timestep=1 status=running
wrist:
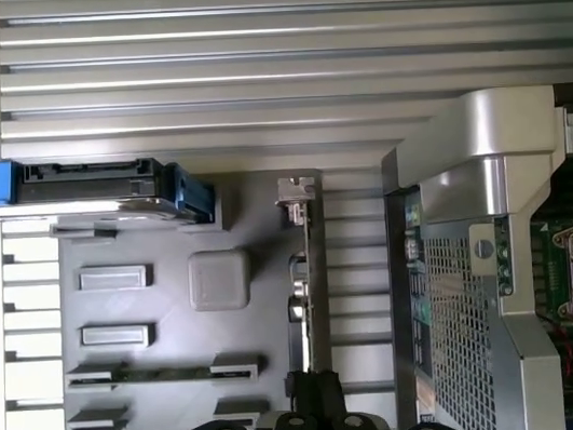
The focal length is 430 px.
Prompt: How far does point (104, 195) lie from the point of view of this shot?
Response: ~197 millimetres

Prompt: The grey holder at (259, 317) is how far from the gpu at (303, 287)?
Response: ~89 millimetres

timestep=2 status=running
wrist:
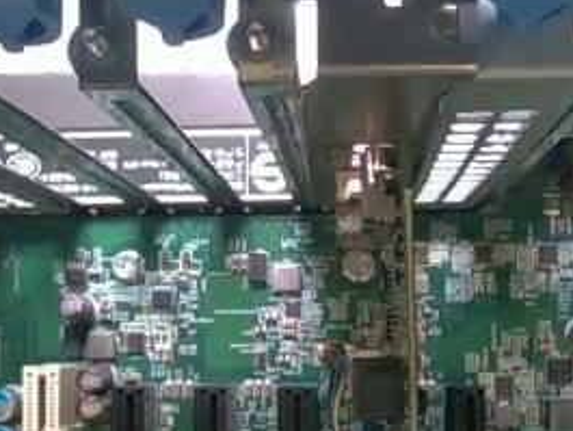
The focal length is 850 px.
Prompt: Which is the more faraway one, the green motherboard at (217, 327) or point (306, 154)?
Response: the green motherboard at (217, 327)

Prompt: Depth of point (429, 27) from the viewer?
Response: ~105 millimetres

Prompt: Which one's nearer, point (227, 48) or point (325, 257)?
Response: point (227, 48)

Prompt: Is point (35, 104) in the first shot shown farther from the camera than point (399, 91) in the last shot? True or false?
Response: true

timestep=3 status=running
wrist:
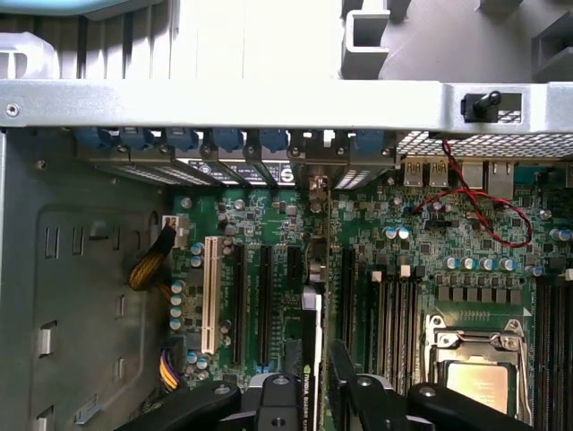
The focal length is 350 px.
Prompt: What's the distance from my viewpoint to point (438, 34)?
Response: ~281 millimetres

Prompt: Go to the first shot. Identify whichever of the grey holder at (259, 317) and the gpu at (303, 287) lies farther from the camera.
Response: the grey holder

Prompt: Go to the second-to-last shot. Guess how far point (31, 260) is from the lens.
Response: ~220 millimetres

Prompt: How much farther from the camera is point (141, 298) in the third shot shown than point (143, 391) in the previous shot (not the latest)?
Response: 32 millimetres

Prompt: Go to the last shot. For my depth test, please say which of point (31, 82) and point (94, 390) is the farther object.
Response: point (94, 390)

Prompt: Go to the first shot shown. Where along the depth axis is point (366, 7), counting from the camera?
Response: ~369 millimetres

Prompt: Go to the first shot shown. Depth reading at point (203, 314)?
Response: ~342 millimetres

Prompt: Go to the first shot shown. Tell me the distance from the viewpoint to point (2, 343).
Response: ~346 millimetres

